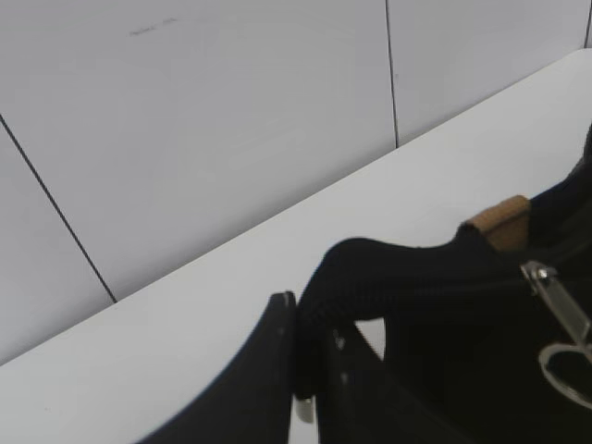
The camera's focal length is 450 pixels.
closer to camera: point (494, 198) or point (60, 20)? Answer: Point (60, 20)
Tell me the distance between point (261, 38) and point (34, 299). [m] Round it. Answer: Roughly 0.35 m
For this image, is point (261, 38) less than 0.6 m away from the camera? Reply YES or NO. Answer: YES
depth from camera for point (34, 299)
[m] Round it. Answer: Roughly 0.46 m
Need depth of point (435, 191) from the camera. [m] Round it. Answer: Roughly 0.52 m
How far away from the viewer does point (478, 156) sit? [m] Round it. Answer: Roughly 0.56 m
